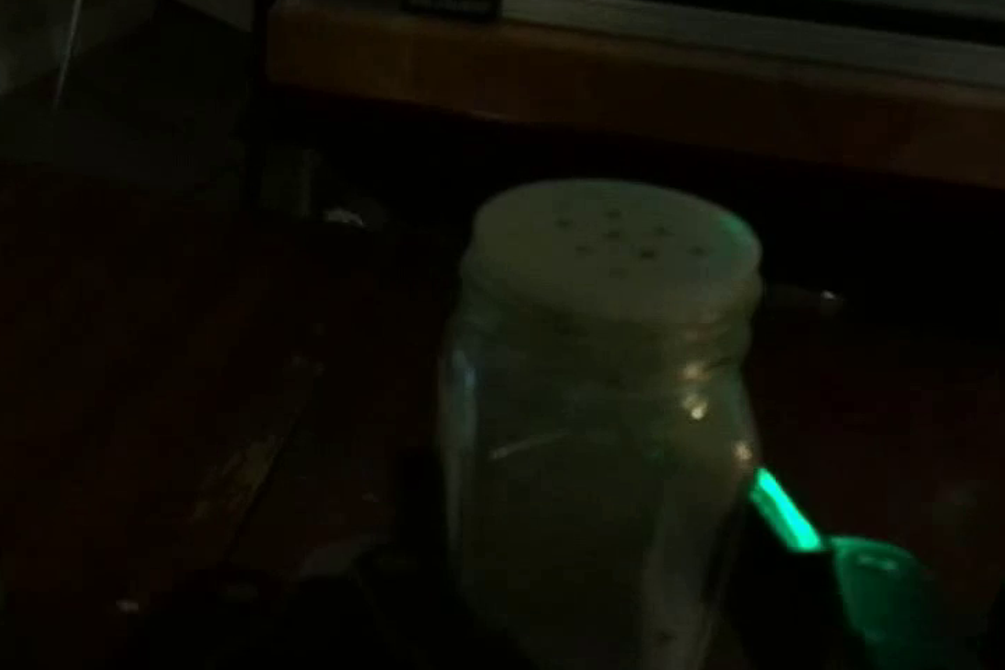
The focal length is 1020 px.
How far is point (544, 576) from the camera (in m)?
0.15
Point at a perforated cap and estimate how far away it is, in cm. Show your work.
Location: (631, 252)
Endpoints: (475, 236), (757, 265)
Size in pixels = √((757 − 475)² + (265 − 236)²) = 283 px
True size ≈ 3.8 cm
Depth = focal length × true size / size in pixels = 1020 × 3.8 / 283 = 13.7 cm
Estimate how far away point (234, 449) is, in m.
0.31
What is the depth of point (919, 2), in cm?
36.1
